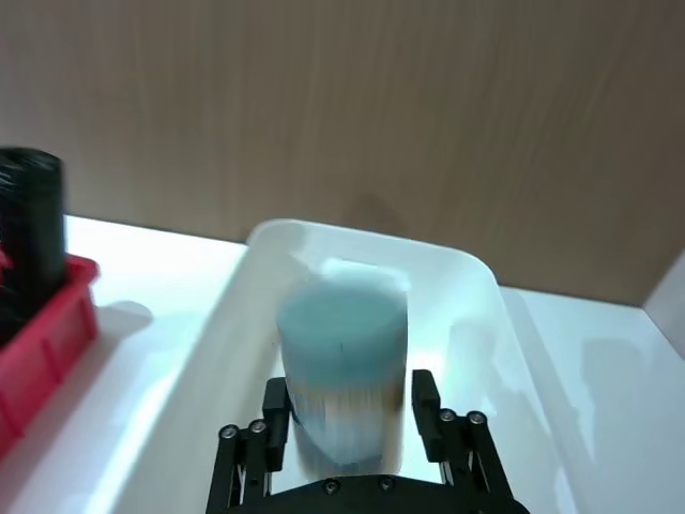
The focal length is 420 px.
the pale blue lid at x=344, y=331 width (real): 4 cm
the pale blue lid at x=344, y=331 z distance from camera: 12 cm
